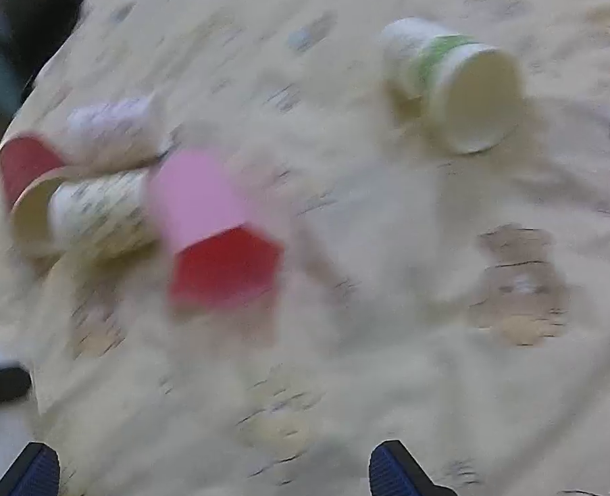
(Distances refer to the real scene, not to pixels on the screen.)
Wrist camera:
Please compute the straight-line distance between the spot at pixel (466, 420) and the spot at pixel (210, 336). 0.153 meters.
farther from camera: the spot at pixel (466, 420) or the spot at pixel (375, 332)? The spot at pixel (375, 332).
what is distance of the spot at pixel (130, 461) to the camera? 0.207 meters.
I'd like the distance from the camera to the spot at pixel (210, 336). 0.241 meters.
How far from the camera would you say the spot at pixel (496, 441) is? 0.157 meters.
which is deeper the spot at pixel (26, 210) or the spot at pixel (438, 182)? The spot at pixel (26, 210).
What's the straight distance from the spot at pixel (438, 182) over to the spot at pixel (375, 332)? 0.100 meters.
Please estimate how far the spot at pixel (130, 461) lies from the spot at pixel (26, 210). 0.220 meters.
